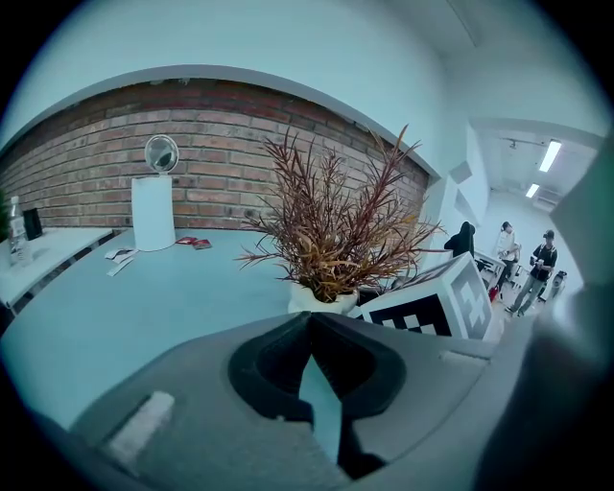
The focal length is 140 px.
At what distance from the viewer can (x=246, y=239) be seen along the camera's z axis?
0.534 m

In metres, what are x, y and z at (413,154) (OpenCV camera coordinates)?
(0.727, -0.612, 0.770)

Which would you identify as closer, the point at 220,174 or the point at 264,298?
the point at 264,298

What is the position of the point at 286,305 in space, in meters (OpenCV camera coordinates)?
(-0.041, 0.116, 0.258)

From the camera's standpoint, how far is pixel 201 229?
54.6 cm

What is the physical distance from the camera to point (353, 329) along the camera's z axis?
0.074m

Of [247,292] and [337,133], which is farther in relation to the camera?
[337,133]

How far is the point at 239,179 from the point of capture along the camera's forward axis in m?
0.556

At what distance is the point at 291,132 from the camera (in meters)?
0.561

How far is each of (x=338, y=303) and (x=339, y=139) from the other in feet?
2.604

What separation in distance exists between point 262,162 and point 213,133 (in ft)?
0.800

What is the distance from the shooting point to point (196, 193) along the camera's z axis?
501 millimetres

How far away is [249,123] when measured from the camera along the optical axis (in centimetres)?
48.2

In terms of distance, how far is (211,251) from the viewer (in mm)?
391

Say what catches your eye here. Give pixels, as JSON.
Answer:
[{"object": "plant", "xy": [330, 236]}]

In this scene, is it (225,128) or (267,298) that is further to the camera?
(225,128)

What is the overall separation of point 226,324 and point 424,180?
1627mm

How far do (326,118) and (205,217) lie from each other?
0.744 metres
